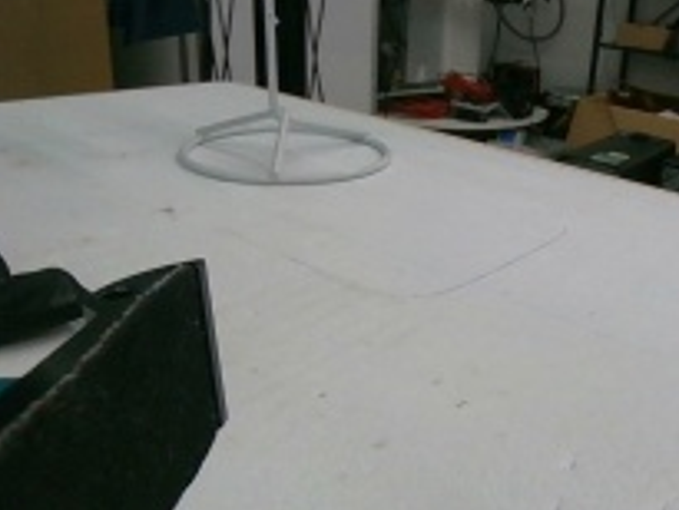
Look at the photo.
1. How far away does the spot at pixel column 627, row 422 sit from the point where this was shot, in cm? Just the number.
21.5
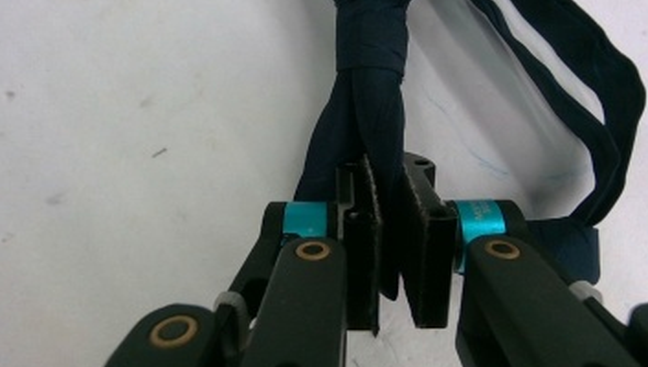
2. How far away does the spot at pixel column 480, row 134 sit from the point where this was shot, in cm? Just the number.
11.8
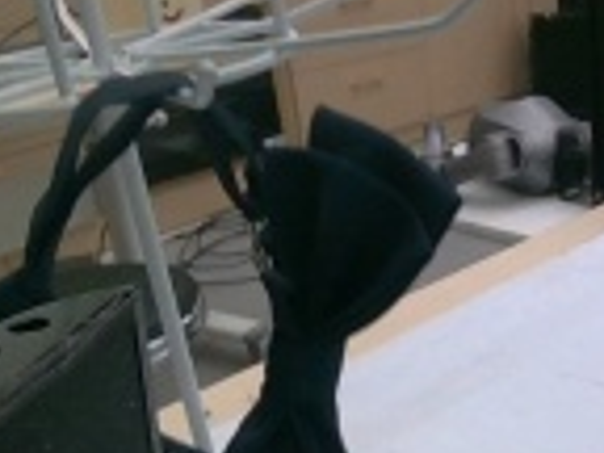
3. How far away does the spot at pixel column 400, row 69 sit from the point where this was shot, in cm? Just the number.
316.6
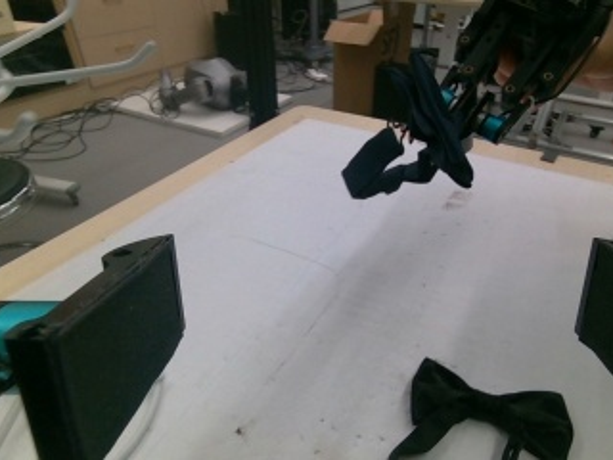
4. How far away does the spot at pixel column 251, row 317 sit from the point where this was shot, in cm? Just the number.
34.1
